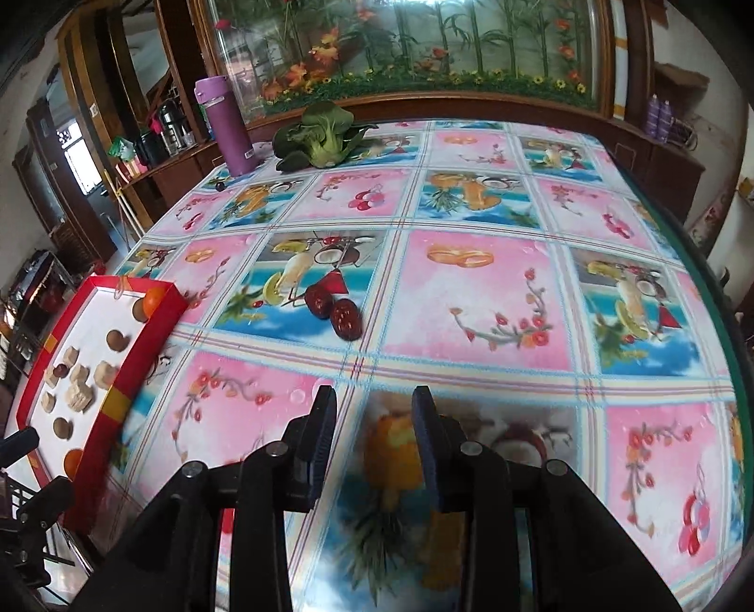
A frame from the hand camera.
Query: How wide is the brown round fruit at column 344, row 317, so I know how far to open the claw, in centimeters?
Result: approx. 1.9cm
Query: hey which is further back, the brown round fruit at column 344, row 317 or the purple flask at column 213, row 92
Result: the purple flask
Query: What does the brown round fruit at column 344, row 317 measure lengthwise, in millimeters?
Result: approx. 29mm
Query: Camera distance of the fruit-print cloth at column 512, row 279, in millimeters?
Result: approx. 199mm
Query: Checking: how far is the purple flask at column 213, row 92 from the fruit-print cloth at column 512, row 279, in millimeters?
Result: approx. 551mm
